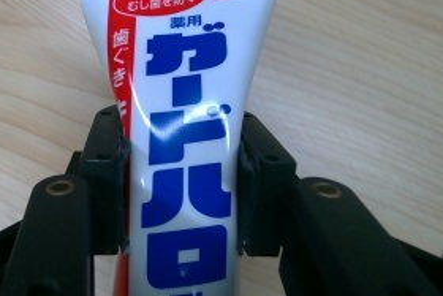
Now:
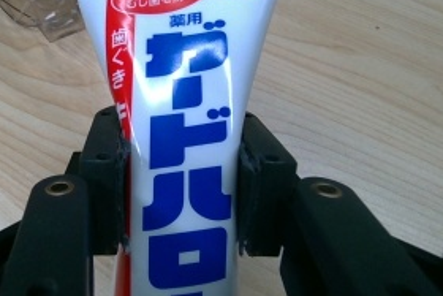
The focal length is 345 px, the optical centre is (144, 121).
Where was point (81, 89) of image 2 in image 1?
out of view
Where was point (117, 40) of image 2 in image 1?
moved
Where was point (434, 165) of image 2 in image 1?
[338, 39]
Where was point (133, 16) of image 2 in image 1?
moved
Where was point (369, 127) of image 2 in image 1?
hidden
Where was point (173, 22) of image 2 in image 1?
moved
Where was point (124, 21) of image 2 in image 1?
moved
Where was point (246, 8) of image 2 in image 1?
moved
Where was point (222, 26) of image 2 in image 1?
moved
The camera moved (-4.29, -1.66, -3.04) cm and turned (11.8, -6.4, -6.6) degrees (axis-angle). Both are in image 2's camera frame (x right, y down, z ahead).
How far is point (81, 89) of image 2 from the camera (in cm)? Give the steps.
In image 1: out of view, so can't triangulate
Depth by eye ≈ 20.7 cm
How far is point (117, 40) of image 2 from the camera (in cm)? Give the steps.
In image 1: it moved, so can't triangulate
Depth by eye ≈ 8.1 cm
